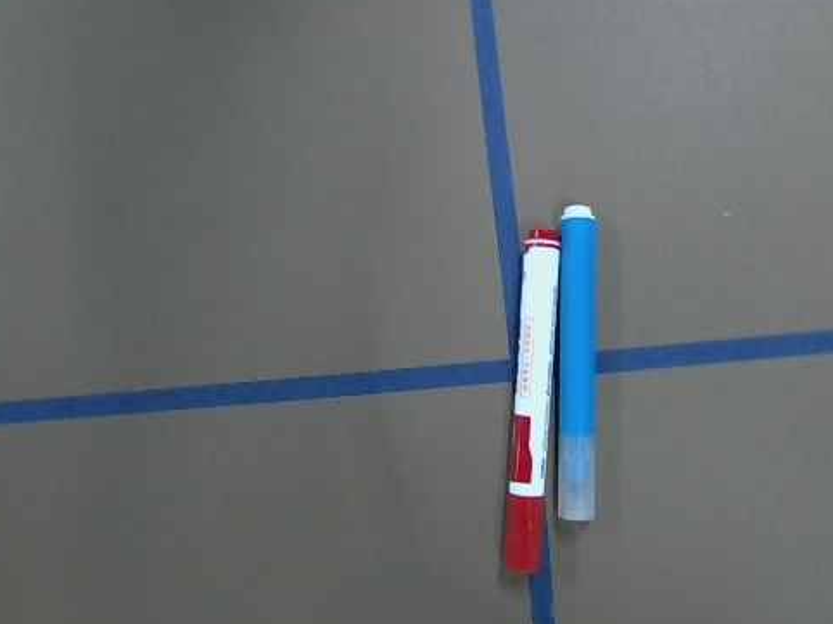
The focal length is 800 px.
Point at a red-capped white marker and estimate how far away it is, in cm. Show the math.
Position in the image: (524, 529)
Endpoints: (521, 570), (543, 229)
Size in pixels = √((543 - 521)² + (570 - 229)²) = 342 px
True size ≈ 14.4 cm
Depth = focal length · true size / size in pixels = 800 · 14.4 / 342 = 33.7 cm
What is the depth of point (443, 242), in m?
0.358
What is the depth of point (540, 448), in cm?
33.6
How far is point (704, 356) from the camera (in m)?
0.349
